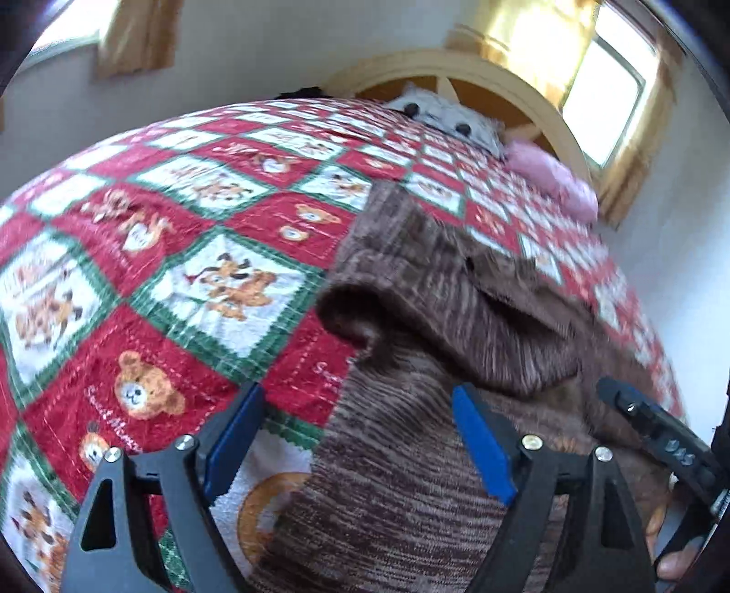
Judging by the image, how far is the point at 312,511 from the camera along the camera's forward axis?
0.081 meters

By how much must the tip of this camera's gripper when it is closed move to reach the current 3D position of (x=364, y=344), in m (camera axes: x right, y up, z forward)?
(0.004, 0.018, 0.014)

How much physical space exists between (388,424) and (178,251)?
0.525ft

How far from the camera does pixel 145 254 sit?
0.140 metres

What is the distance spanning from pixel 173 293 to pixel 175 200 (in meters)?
0.111

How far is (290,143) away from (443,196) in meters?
0.230

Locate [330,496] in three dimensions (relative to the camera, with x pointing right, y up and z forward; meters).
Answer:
(-0.010, -0.069, 0.087)

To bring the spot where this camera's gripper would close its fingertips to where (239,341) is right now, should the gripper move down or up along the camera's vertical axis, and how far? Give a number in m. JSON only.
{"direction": "up", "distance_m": 0.020}

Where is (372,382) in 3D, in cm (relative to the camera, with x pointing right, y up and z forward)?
(0.7, -3.3, 12.5)

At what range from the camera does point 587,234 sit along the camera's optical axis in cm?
85.8

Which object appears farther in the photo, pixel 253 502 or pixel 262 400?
pixel 262 400

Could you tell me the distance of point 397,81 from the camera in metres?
1.204

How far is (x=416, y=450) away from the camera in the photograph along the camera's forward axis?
0.365ft

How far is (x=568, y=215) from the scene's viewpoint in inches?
37.28

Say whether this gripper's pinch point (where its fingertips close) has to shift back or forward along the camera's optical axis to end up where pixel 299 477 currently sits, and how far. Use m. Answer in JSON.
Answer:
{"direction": "back", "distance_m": 0.036}

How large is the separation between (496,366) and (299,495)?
0.455ft

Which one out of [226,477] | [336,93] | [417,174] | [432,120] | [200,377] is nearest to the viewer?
[226,477]

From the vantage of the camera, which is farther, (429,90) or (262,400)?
(429,90)

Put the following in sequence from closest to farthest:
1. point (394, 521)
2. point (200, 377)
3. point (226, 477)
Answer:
point (226, 477) → point (394, 521) → point (200, 377)

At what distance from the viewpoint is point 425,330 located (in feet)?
0.461

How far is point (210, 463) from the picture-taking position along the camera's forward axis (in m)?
0.062

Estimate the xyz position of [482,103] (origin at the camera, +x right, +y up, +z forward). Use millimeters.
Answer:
(706, 1172, 1132)

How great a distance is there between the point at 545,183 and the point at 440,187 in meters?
1.075

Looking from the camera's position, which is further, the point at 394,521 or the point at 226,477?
the point at 394,521

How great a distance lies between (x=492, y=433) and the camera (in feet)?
0.251

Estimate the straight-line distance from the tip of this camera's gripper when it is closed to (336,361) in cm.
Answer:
1.6

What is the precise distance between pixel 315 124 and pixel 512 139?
4.405 ft
